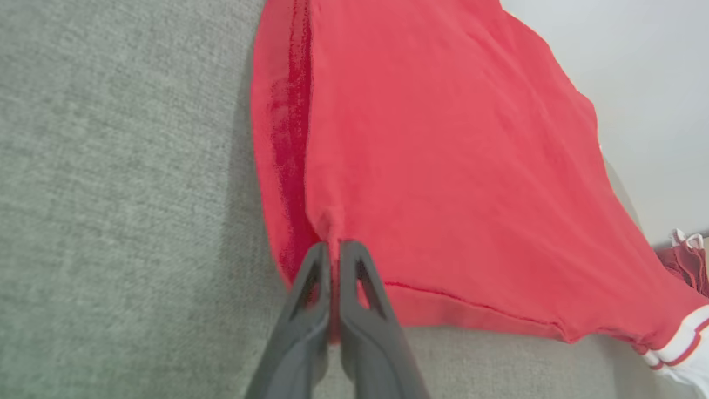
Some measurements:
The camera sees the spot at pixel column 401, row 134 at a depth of twenty centimetres.
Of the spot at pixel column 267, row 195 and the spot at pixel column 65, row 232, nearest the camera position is the spot at pixel column 65, row 232.
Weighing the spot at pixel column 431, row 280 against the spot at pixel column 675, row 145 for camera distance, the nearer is the spot at pixel column 431, row 280.
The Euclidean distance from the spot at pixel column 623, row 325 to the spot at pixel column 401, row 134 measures twenty centimetres.
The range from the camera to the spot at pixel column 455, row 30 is twenty-eight centimetres.
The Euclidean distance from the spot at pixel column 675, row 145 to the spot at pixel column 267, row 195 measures one hundred one centimetres.
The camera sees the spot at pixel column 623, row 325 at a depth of twenty-seven centimetres.
